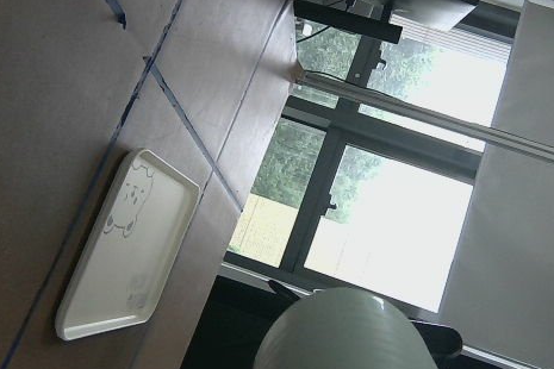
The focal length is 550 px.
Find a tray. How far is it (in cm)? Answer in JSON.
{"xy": [124, 264], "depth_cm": 70.5}
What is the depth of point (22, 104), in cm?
40.6
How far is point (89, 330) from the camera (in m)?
0.650
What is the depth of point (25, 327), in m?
0.516
